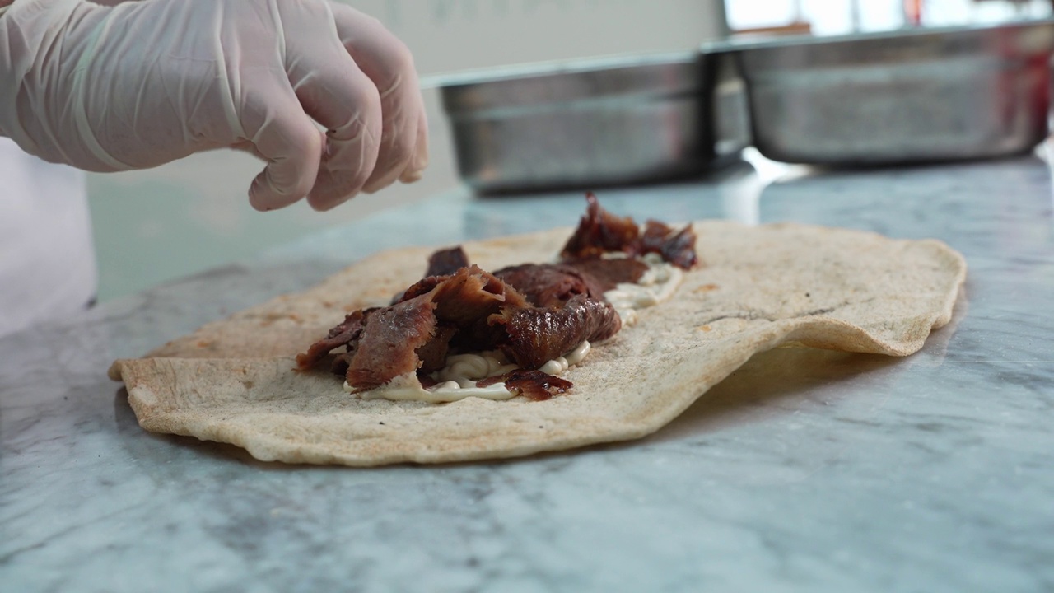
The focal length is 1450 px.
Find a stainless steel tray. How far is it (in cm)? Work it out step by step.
Pixel: (594, 121)
Edges: (452, 130), (745, 111)
Apparent span = sqrt((745 - 452)^2 + (130 - 111)^2) = 294 px
Actual span: about 19.6 cm
Distance from the camera = focal length * actual span / apparent span = 1450 * 19.6 / 294 = 96.7 cm
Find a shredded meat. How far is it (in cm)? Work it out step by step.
Pixel: (501, 307)
Edges: (300, 367), (692, 247)
Apparent span = sqrt((692 - 300)^2 + (367 - 247)^2) = 410 px
Actual span: about 14.4 cm
Distance from the camera = focal length * actual span / apparent span = 1450 * 14.4 / 410 = 50.9 cm
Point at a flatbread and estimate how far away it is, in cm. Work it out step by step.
Pixel: (609, 380)
Edges: (135, 412), (963, 278)
Apparent span = sqrt((963 - 135)^2 + (412 - 278)^2) = 839 px
Actual span: about 30.1 cm
Distance from the camera = focal length * actual span / apparent span = 1450 * 30.1 / 839 = 52.0 cm
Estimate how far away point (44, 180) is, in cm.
75.0
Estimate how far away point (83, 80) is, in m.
0.536
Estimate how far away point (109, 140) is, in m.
0.552
